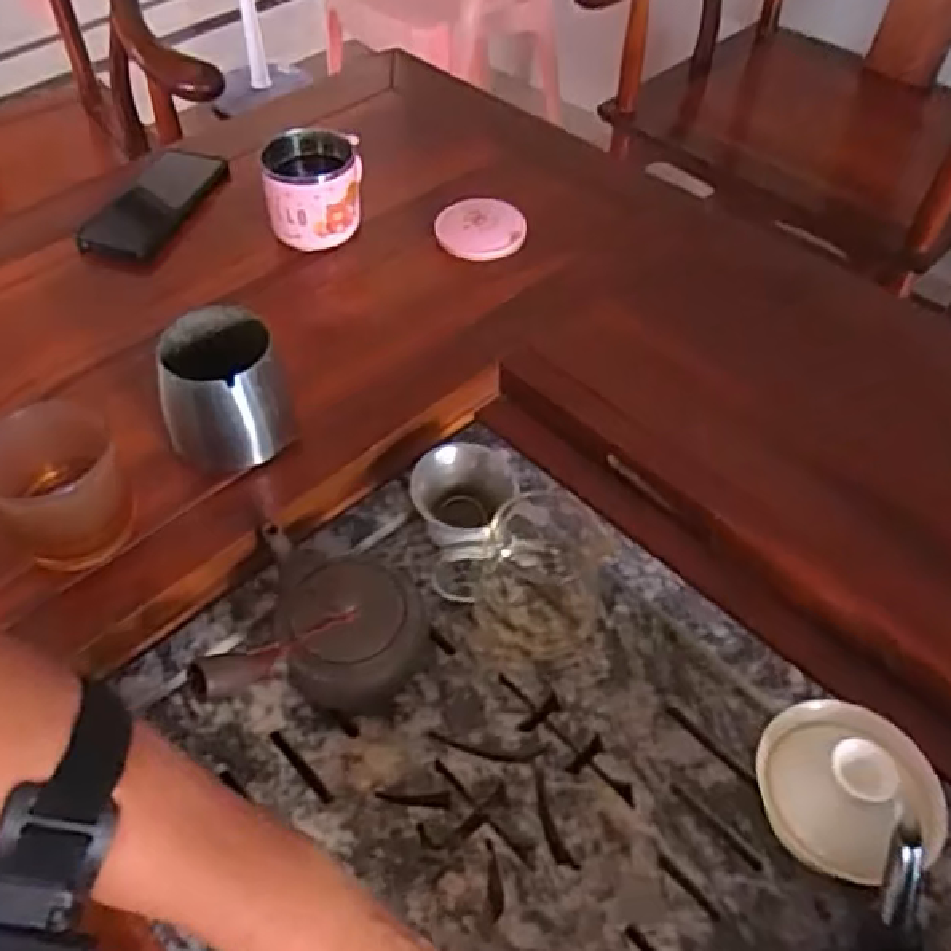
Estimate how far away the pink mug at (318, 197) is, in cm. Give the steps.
Endpoints: (311, 127), (311, 252)
Actual span ~ 11.0 cm
Span in pixels = 252 - 127 = 125 px
Focal length ~ 900 px
Distance from the camera = focal length * actual span / span in pixels = 900 * 11.0 / 125 = 79.2 cm
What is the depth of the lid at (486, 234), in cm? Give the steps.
Endpoints: (433, 230), (527, 230)
Actual span ~ 8.3 cm
Span in pixels = 527 - 433 = 94 px
Distance from the camera = focal length * actual span / span in pixels = 900 * 8.3 / 94 = 79.5 cm
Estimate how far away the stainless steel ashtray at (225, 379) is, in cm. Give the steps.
Endpoints: (224, 304), (224, 475)
Actual span ~ 11.8 cm
Span in pixels = 475 - 304 = 171 px
Distance from the camera = focal length * actual span / span in pixels = 900 * 11.8 / 171 = 62.1 cm
